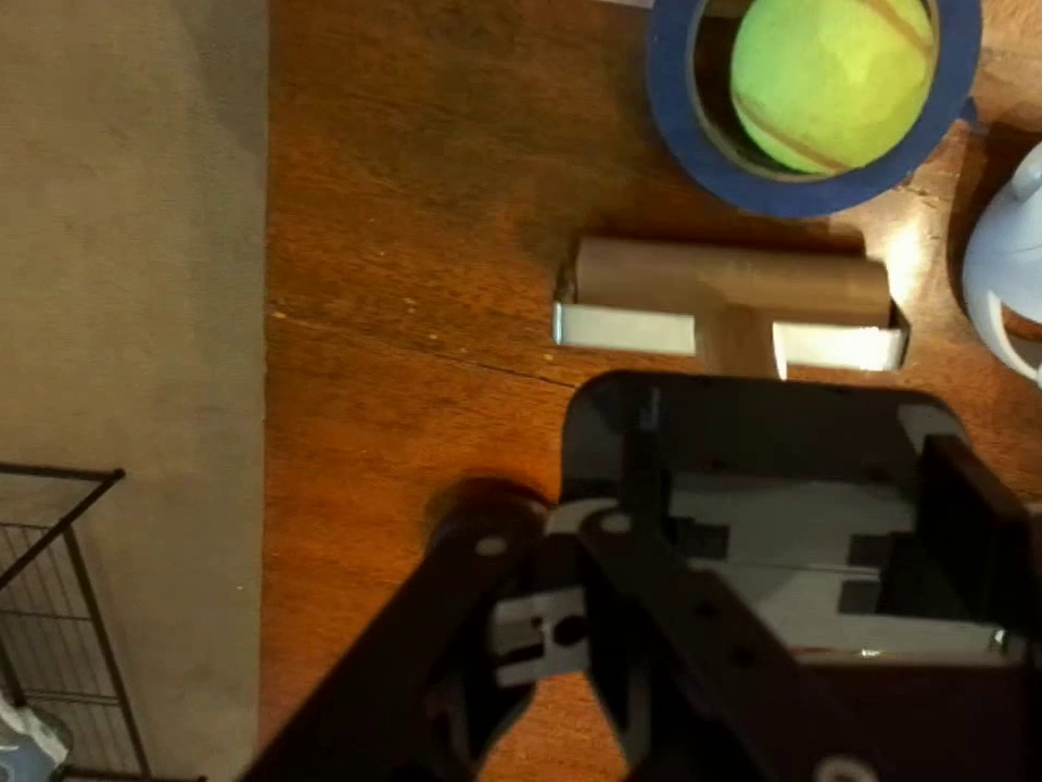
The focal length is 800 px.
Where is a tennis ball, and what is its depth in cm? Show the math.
Location: (830, 55)
Edge pixels: (732, 86), (929, 86)
Apparent size = 929 − 732 = 197 px
Actual size ≈ 6.4 cm
Distance from the camera = focal length × actual size / apparent size = 800 × 6.4 / 197 = 26.0 cm
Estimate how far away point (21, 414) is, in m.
1.27
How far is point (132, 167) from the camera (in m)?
1.08
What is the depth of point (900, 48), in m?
0.24
